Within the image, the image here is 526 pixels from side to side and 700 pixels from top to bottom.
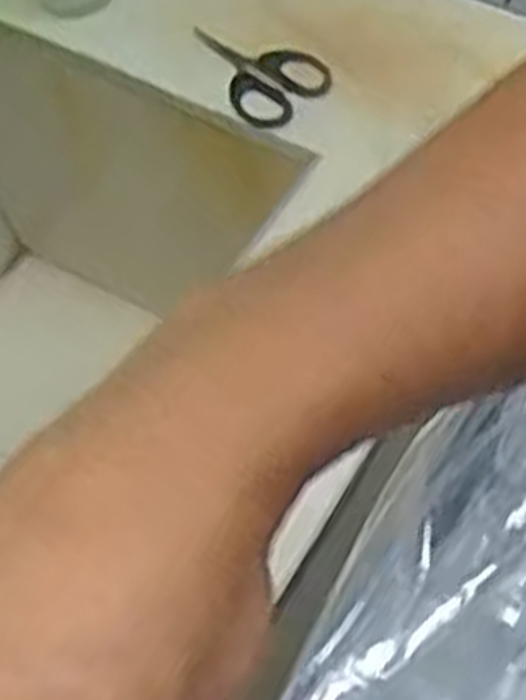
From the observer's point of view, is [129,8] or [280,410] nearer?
[280,410]

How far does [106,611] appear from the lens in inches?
9.83

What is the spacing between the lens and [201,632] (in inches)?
10.03

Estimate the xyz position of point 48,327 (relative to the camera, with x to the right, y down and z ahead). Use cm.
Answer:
(-19.5, -2.3, 111.4)

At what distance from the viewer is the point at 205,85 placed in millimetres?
755

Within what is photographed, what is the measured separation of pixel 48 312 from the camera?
1114 mm

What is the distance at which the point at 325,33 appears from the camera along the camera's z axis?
77.6 centimetres

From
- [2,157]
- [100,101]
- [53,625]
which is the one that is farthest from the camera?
[2,157]

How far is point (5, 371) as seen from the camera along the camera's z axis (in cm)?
110.1

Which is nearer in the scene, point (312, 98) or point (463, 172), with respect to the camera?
point (463, 172)

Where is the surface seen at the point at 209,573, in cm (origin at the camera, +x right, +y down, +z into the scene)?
(-1.0, 4.6, 25.5)

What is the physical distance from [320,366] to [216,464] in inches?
1.18

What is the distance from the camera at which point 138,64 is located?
77.0 cm

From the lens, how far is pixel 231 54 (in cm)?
77.2

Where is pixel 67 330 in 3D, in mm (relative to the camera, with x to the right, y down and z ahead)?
(-179, -20, 1120)

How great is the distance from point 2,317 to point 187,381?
0.873 metres

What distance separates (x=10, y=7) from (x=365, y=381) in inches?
24.60

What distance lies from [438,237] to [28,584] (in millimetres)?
112

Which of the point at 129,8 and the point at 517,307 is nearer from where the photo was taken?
the point at 517,307

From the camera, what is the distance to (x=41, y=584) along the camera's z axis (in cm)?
25.1

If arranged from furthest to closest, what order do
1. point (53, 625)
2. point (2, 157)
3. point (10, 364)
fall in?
point (10, 364) > point (2, 157) > point (53, 625)

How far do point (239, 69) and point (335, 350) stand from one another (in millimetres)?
541
